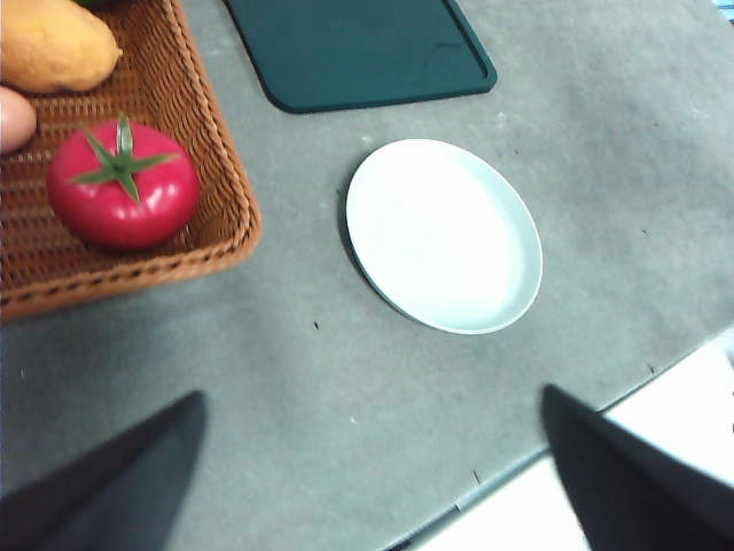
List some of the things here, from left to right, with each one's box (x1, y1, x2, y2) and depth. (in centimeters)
1. brown wicker basket: [0, 0, 260, 320]; 38.4 cm
2. brown egg: [0, 86, 37, 154]; 32.3 cm
3. yellow squash: [0, 0, 122, 93]; 32.8 cm
4. red tomato: [47, 114, 200, 250]; 29.2 cm
5. dark green tray: [227, 0, 497, 112]; 48.7 cm
6. white oval plate: [346, 139, 542, 334]; 46.1 cm

